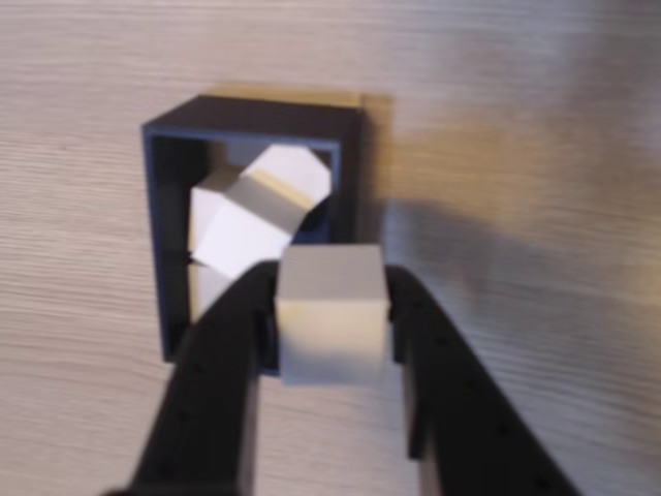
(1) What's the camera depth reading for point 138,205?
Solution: 6.9 in.
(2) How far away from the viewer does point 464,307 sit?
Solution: 6.7 in.
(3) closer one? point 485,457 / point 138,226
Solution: Point 485,457.
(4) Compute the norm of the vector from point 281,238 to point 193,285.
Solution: 1.7 in.
